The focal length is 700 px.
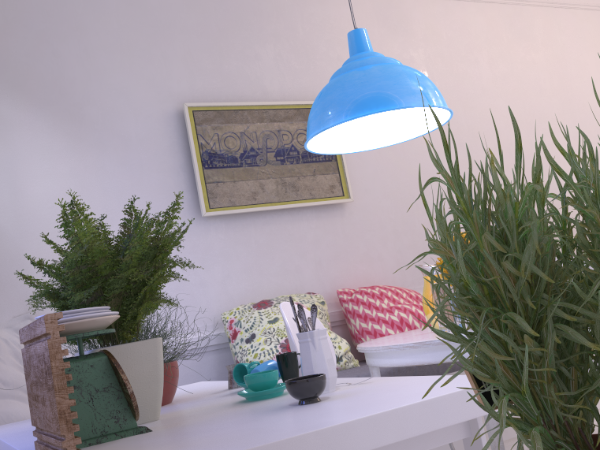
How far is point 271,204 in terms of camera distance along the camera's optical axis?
3905mm

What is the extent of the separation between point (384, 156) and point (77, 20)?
198 cm

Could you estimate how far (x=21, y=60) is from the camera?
11.3 ft

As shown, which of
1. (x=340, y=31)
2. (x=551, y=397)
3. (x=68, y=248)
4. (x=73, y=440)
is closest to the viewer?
(x=551, y=397)

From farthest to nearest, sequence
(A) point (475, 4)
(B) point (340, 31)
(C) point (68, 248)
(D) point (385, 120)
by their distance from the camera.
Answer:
(A) point (475, 4) → (B) point (340, 31) → (D) point (385, 120) → (C) point (68, 248)

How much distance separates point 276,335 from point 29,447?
1.99 m

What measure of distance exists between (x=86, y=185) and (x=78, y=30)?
84cm

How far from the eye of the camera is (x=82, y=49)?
362 cm

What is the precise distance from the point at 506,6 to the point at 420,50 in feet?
3.25

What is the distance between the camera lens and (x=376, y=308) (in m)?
3.76

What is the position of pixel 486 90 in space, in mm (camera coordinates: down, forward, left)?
(-951, 5013, -1317)

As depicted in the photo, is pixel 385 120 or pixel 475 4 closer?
pixel 385 120

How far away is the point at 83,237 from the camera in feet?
4.60

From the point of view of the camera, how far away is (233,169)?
3835 mm

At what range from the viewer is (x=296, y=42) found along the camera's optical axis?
4.30m

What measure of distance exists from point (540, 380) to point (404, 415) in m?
0.72

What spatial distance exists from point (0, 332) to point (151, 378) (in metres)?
1.94

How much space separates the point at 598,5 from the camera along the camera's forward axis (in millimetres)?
5809

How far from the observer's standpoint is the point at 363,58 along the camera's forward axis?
2.60m

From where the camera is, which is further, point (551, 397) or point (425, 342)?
point (425, 342)

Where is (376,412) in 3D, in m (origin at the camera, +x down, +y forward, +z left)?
(0.28, 1.06, -0.12)

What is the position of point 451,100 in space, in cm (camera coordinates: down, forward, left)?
(-85, 483, -103)

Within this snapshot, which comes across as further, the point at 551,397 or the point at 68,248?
the point at 68,248
